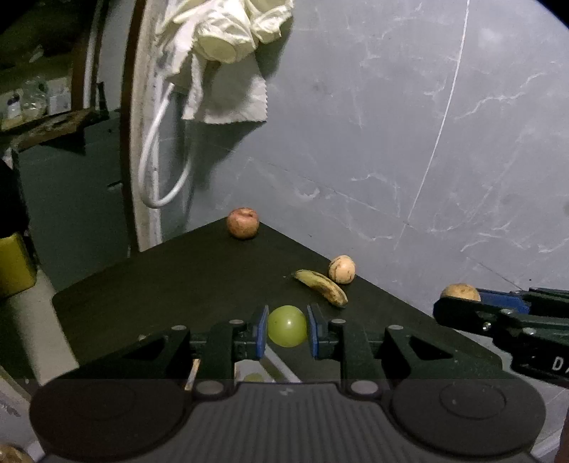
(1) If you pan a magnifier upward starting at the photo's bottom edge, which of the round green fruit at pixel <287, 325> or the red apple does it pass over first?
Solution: The round green fruit.
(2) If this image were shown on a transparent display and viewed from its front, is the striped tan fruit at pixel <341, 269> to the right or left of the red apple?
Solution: Right.
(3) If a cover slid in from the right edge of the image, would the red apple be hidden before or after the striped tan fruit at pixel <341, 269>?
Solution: After.
